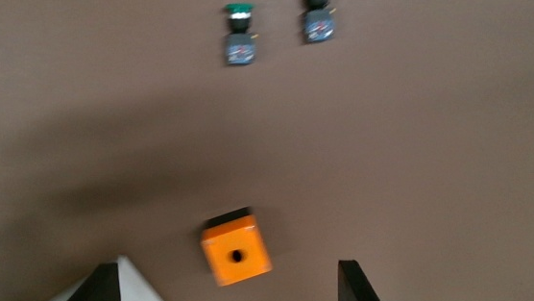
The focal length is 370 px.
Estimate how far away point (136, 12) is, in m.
0.50
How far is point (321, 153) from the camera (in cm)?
56.4
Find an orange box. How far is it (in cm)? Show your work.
Pixel: (235, 251)
Opposite edges: (223, 216), (245, 279)
Size in the image = √((245 − 223)² + (279 − 216)²) = 67 px
Real size ≈ 9.8 cm
Distance = focal length × real size / size in the image = 370 × 9.8 / 67 = 54.1 cm
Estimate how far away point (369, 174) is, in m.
0.58
